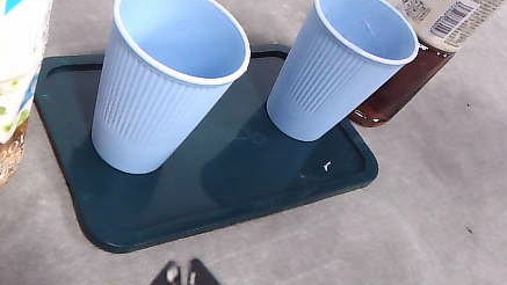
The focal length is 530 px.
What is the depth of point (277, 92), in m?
0.438
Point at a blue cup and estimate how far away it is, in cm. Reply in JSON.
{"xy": [178, 50], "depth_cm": 35.2}
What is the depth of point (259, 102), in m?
0.460
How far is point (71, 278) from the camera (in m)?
0.307
